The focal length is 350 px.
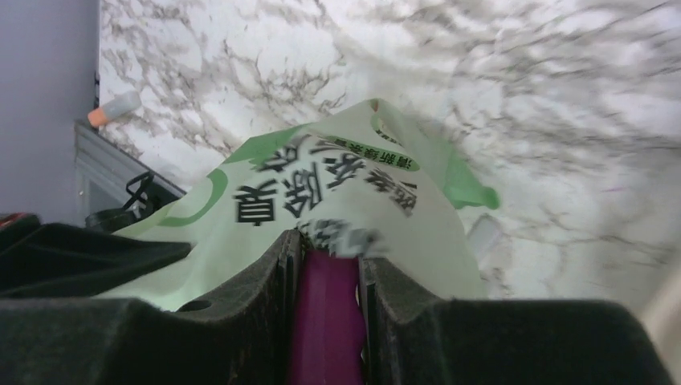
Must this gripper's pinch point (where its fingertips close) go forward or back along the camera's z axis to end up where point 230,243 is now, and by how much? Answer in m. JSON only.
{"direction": "forward", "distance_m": 0.023}

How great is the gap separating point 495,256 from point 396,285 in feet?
0.866

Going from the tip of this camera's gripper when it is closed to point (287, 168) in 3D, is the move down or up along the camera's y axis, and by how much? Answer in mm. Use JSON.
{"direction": "up", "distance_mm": 33}

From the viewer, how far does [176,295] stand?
0.548 feet

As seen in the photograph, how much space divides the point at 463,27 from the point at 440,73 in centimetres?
3.9

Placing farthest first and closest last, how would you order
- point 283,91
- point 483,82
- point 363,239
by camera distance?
point 283,91, point 483,82, point 363,239

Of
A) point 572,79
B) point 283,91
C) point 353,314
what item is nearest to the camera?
point 353,314

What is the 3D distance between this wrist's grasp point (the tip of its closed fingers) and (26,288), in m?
0.146

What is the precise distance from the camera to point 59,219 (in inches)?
25.82

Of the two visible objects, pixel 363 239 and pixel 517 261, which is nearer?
pixel 363 239

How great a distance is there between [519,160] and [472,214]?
0.202 feet

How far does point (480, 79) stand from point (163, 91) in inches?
16.11

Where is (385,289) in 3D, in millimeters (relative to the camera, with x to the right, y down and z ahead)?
(10, 23, 83)

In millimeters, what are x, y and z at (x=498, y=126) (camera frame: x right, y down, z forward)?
(130, -57, 289)

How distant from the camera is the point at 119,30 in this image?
0.489m

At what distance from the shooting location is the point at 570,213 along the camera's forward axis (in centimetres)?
27.9

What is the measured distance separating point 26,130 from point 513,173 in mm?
694

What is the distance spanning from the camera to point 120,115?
0.534 metres

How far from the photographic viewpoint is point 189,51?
17.11 inches

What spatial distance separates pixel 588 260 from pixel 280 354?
0.946 feet

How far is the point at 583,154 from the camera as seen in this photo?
0.872 feet

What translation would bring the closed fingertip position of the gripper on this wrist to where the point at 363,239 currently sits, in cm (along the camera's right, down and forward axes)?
(1.3, -0.1, -1.2)

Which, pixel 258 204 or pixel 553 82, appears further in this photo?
pixel 553 82

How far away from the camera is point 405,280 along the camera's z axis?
9.1cm

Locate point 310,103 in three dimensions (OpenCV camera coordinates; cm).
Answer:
(-3.4, -9.7, 36.9)

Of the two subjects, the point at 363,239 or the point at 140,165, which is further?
the point at 140,165

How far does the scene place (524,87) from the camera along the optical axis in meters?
0.274
